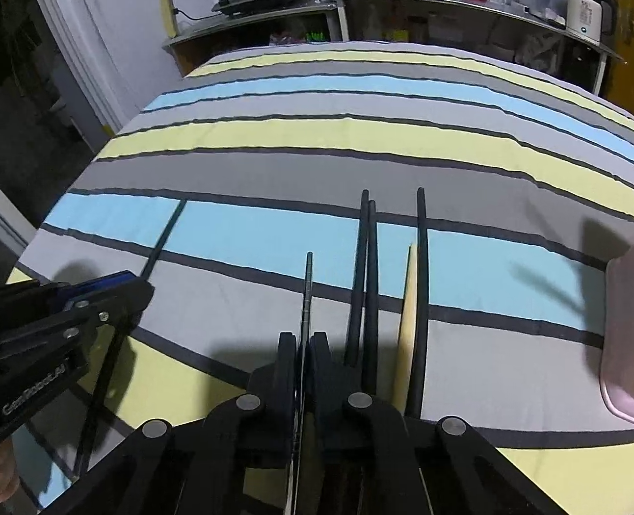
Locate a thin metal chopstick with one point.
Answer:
(307, 291)

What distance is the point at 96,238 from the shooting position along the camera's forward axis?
7.72 inches

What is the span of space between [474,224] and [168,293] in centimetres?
17.6

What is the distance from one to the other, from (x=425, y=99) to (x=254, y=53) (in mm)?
317

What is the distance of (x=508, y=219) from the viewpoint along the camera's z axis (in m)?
0.15

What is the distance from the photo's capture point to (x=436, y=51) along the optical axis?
32.0cm

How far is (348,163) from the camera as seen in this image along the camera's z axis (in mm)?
193

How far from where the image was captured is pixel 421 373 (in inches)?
4.44

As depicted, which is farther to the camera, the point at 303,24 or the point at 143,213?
the point at 303,24

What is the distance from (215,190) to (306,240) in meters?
0.08

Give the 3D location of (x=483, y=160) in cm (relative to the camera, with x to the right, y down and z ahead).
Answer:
(11.6, -6.8, 17.9)

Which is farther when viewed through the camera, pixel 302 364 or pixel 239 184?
pixel 239 184

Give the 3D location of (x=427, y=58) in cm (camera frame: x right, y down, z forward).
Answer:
(14.3, -25.2, 30.4)

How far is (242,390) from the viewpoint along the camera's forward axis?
121mm

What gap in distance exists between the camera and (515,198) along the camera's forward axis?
0.16 metres

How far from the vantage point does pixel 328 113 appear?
0.24 metres

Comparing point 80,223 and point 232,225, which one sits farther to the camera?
point 80,223

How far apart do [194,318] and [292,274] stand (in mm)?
56
